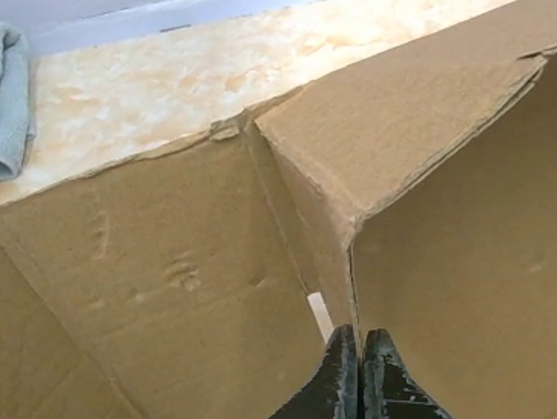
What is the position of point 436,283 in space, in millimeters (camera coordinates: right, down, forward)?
(54, 25, 197)

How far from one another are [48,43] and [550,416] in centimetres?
49.2

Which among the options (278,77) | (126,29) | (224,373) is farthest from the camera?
(126,29)

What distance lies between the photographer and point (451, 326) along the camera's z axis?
207 mm

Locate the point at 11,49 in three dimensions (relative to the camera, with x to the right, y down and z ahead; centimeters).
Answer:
(-20.3, -12.1, 50.8)

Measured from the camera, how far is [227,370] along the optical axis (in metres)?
0.211

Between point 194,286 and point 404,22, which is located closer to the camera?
point 194,286

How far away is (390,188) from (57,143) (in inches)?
15.02

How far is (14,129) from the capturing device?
44.9 centimetres

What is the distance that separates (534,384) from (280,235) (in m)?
0.126

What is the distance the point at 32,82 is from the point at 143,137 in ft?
0.454

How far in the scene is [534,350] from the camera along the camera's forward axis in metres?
0.221

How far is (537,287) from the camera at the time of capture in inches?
8.19

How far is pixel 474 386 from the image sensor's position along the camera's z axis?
22.1 cm

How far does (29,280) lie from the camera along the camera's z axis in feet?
0.596

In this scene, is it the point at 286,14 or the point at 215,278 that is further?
the point at 286,14

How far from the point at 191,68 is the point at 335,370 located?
1.333 feet

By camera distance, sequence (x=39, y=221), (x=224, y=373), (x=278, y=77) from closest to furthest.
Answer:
(x=39, y=221), (x=224, y=373), (x=278, y=77)

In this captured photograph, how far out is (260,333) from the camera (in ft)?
0.685

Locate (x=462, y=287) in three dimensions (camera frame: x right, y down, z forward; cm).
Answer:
(6.4, 2.7, 20.1)

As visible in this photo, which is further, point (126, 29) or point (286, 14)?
point (126, 29)

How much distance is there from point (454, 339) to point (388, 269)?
0.044m

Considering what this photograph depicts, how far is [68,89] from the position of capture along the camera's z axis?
0.501 metres
